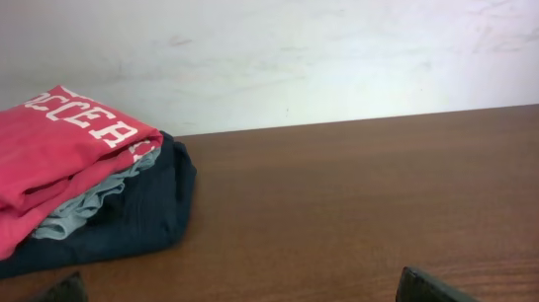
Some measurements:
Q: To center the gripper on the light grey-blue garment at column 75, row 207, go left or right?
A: left
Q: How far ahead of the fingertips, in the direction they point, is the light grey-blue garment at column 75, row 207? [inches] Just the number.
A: 8.1
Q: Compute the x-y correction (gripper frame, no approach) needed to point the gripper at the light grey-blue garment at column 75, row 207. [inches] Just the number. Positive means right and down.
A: (-6.8, 4.1)
